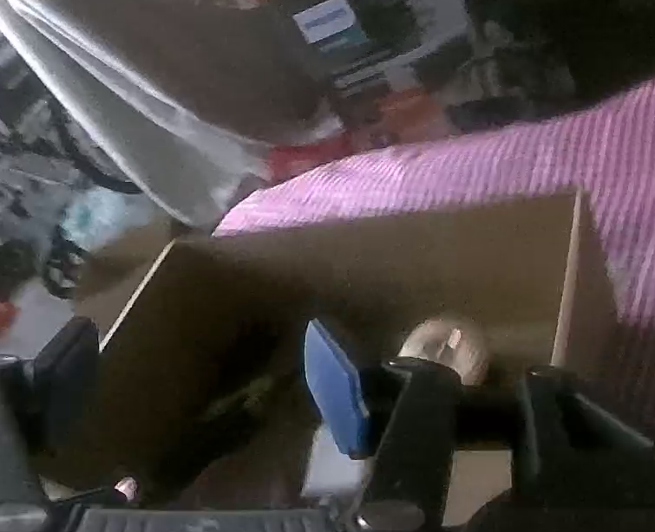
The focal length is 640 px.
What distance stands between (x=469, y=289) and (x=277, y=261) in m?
0.135

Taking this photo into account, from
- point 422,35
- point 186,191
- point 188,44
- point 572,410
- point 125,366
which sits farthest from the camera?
point 186,191

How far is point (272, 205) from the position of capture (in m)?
0.650

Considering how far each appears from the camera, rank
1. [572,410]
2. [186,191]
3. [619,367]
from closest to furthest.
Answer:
[572,410]
[619,367]
[186,191]

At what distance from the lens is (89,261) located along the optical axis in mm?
1614

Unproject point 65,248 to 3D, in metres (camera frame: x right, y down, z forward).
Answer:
(-0.721, -0.040, 1.693)

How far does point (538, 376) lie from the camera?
0.094 m

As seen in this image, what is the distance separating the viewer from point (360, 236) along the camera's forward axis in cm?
39.8

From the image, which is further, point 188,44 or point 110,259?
point 110,259

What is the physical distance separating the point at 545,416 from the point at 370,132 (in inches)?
44.18

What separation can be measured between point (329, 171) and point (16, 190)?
128.0cm

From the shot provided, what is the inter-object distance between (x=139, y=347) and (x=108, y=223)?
1.279m

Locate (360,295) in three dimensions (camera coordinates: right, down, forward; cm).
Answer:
(2.3, 2.0, 44.0)

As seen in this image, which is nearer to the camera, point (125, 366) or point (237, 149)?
point (125, 366)

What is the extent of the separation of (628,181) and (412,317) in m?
0.187

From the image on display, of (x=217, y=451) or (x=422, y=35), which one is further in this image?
(x=422, y=35)

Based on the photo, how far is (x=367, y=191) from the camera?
1.920 feet

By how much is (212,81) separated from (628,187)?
1.083 metres

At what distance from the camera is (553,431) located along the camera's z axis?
79mm

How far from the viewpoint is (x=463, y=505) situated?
0.307m

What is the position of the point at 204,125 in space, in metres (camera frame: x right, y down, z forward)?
(-0.261, -0.300, 1.342)

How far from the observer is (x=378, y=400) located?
9.9 centimetres

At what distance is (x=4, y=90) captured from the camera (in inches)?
60.43
